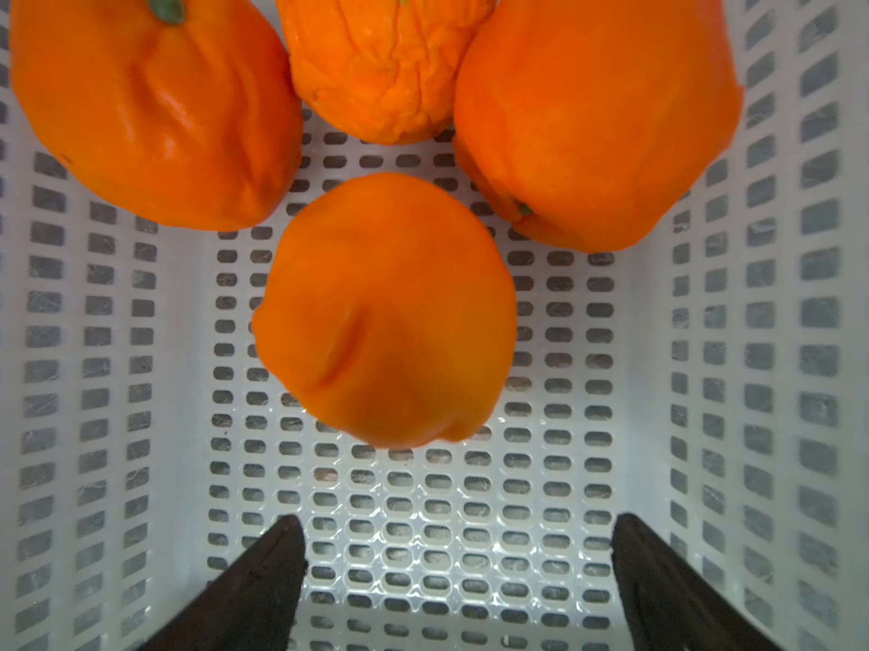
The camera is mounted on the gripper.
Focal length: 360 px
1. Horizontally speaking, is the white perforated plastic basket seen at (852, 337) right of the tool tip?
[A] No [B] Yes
[B] Yes
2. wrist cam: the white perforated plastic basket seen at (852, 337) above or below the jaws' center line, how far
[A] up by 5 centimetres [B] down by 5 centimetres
[A] up by 5 centimetres
